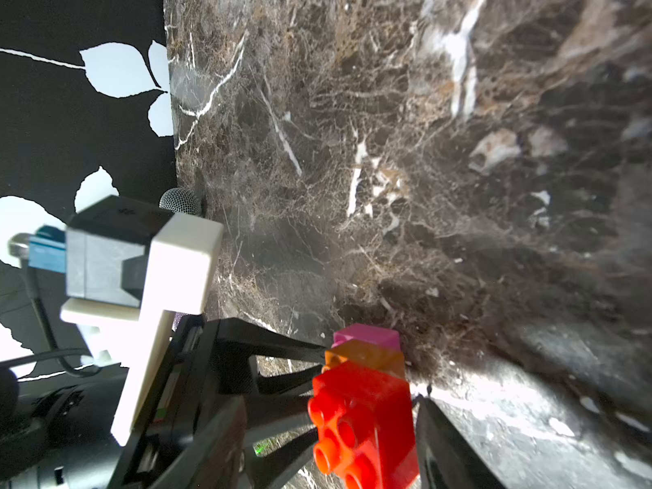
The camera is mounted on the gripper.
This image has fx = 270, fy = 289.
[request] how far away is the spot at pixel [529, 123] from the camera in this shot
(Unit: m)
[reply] 0.093m
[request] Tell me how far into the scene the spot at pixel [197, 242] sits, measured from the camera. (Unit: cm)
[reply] 9.9cm
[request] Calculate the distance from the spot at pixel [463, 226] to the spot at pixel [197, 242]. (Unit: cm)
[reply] 10.4cm
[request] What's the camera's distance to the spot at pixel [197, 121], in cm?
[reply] 35.7cm
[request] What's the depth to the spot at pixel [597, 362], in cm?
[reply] 8.5cm
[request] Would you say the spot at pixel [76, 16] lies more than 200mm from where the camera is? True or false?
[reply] true
